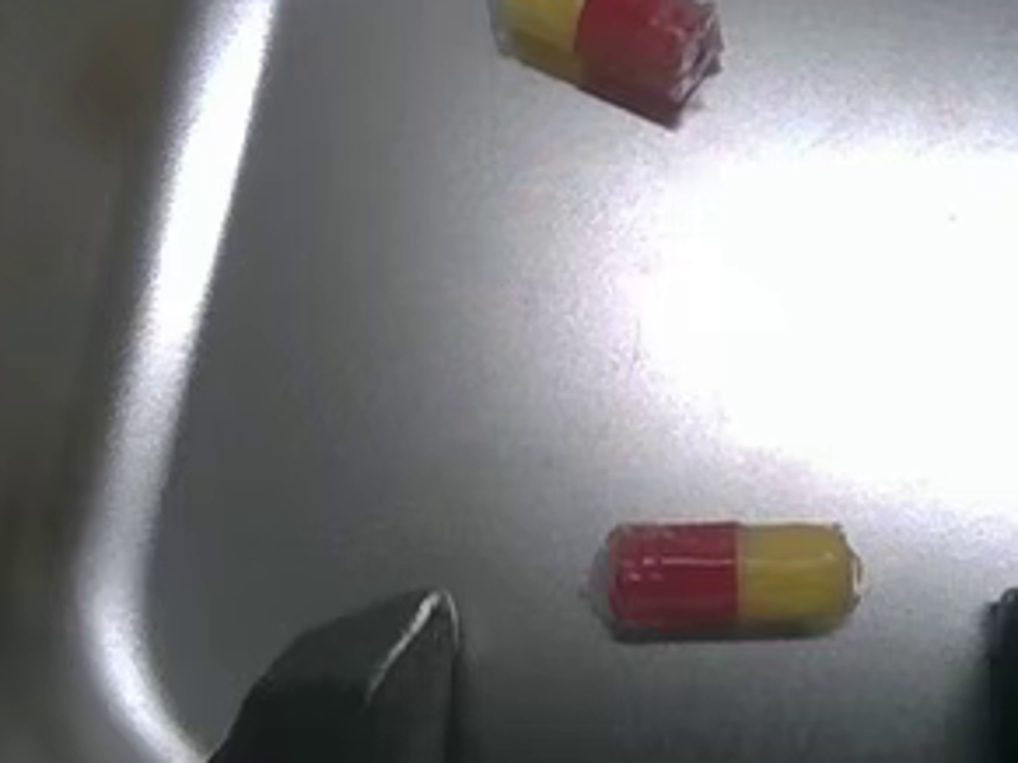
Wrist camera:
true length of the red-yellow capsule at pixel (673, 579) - 2cm
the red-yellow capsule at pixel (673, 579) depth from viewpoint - 10cm
